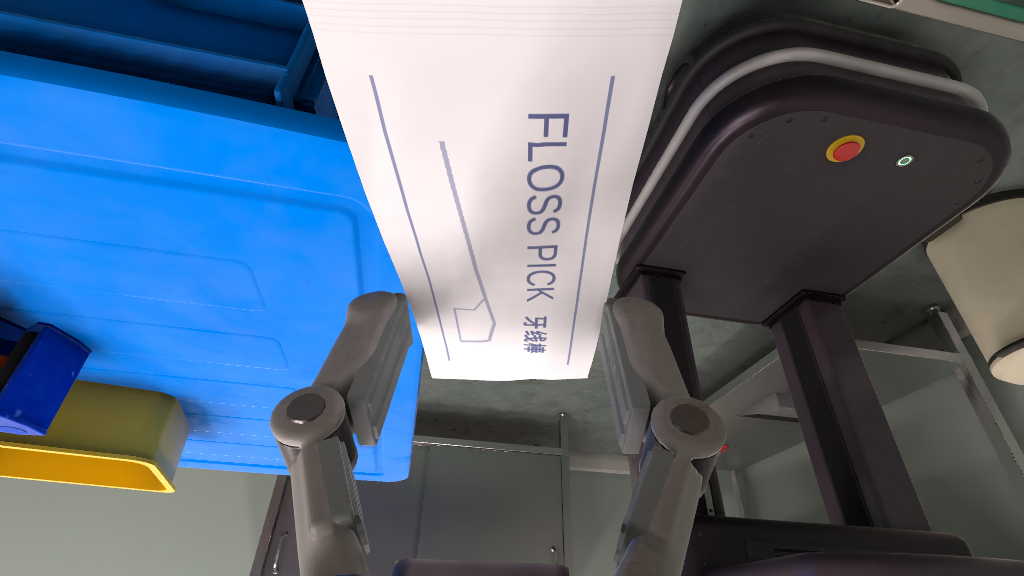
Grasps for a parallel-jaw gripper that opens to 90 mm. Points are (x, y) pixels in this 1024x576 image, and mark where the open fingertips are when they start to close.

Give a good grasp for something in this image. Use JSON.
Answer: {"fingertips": [[823, 160], [868, 138]]}

